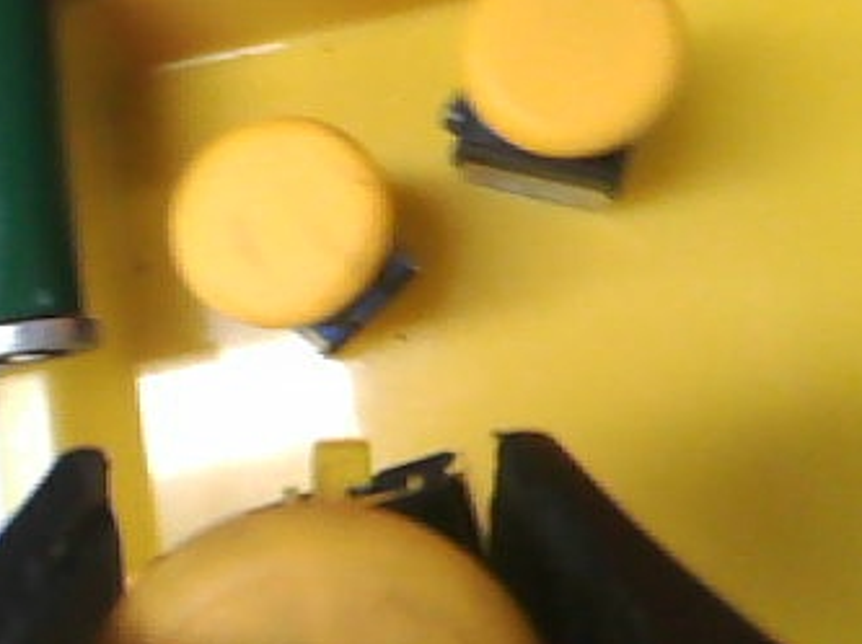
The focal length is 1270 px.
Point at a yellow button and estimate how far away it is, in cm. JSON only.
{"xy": [570, 32], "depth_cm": 21.9}
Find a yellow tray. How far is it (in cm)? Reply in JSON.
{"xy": [829, 353], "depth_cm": 27.6}
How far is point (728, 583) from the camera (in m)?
0.270
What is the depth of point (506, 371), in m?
0.284
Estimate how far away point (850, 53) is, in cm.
28.8
